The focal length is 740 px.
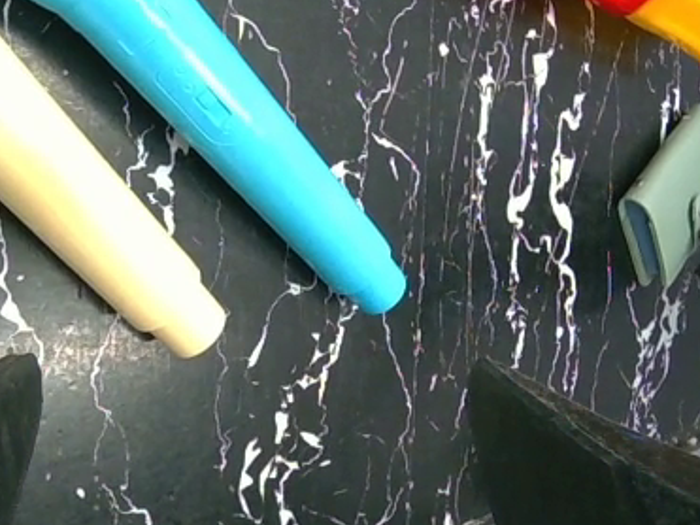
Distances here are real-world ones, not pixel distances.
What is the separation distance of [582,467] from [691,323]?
0.537 meters

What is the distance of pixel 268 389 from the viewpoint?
0.316m

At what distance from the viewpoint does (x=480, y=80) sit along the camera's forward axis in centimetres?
38.8

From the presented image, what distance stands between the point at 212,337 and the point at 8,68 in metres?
0.112

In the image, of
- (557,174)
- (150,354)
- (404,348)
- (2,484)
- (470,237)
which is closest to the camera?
(2,484)

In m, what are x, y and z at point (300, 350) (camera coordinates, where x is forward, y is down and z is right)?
(0.326, 0.039, -0.022)

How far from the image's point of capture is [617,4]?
40.6 centimetres

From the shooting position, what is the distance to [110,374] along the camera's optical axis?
264 mm

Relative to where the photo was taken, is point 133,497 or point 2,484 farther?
point 133,497

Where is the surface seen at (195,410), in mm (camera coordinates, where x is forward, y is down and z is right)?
(291, 60, -62)

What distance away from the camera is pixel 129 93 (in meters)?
0.258

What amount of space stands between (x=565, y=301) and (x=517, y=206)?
7.9 cm

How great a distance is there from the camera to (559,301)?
461mm

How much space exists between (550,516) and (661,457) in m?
0.022

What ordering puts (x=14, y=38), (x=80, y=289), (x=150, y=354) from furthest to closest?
(x=150, y=354) > (x=80, y=289) > (x=14, y=38)

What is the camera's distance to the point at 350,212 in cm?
29.7

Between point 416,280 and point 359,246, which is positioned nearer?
point 359,246

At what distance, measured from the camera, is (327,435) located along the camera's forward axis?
0.343 metres

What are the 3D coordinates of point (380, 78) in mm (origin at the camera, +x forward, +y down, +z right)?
(340, -83, 13)

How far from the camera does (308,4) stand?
0.308 m

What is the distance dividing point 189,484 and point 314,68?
18.0 centimetres

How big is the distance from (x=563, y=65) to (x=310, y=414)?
0.247m

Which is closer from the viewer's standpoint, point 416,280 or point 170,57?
point 170,57
